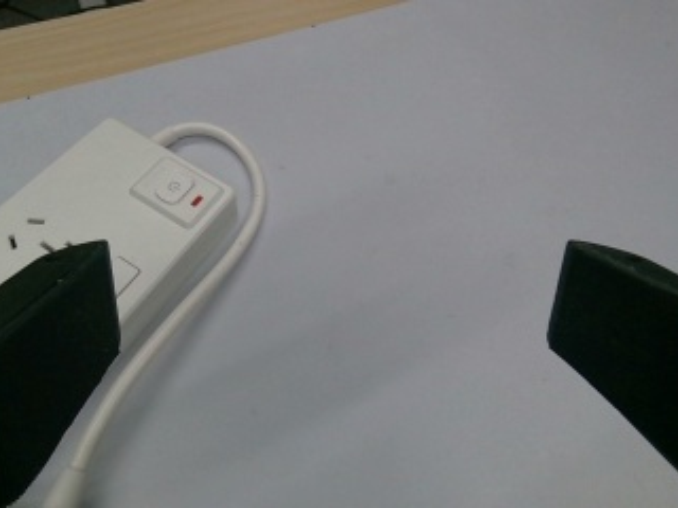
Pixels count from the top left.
Give the pixel coordinates of the red-marked switch.

(176,195)

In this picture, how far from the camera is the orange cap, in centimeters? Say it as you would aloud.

Not found.

